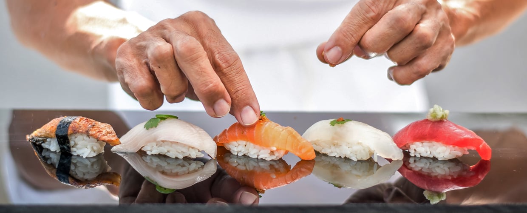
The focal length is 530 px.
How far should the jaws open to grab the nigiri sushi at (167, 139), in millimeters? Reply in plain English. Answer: The width across the nigiri sushi at (167, 139) works out to 29 mm.
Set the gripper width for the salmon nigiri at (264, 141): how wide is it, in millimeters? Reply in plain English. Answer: Edge to edge, the salmon nigiri at (264, 141) spans 32 mm.
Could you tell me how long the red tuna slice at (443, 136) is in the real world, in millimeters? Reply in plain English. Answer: Physically, the red tuna slice at (443, 136) is about 71 mm in length.
